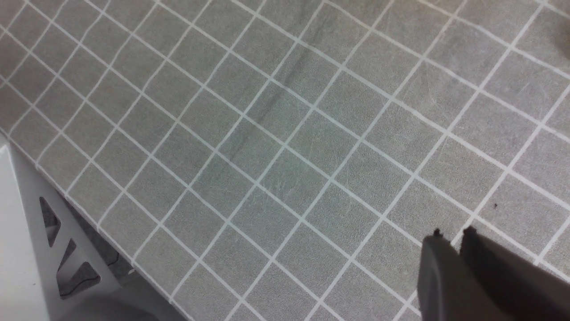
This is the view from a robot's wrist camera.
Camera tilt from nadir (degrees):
20
